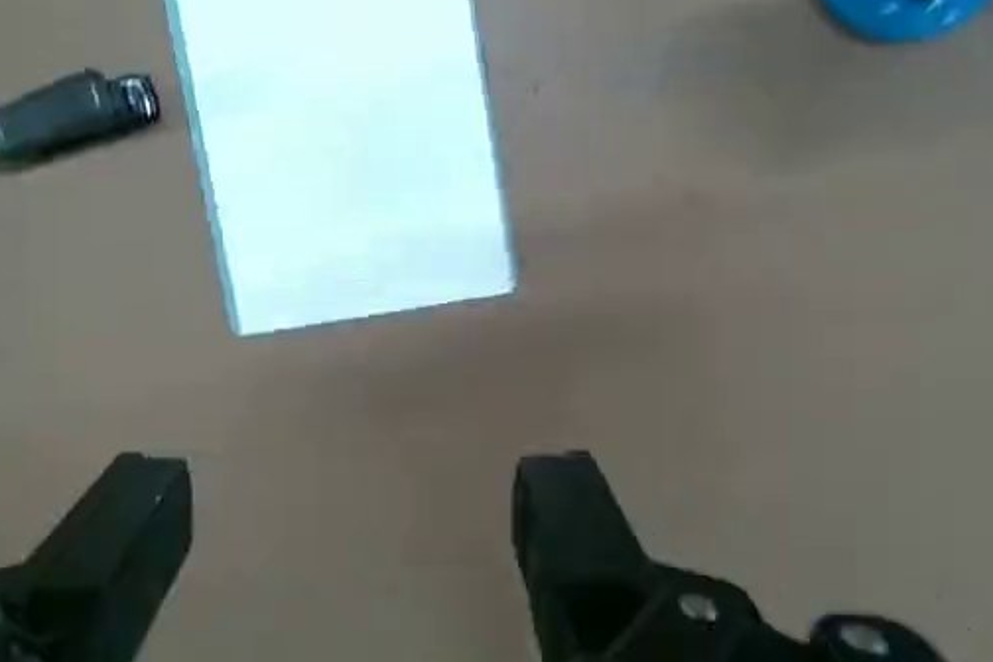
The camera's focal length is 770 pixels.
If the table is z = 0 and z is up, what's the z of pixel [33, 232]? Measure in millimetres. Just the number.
0
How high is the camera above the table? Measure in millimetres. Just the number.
570
